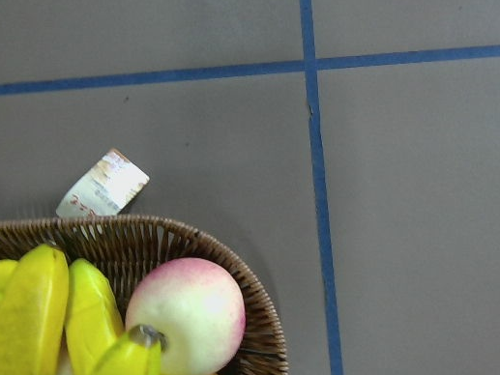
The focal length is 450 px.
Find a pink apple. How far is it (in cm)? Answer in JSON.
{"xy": [190, 298], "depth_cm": 29.2}
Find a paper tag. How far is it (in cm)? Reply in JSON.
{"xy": [110, 185], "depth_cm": 37.3}
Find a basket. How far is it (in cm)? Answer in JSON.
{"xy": [125, 245], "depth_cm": 35.4}
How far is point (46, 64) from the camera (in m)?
0.385
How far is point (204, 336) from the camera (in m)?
0.290
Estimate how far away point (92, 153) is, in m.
0.380
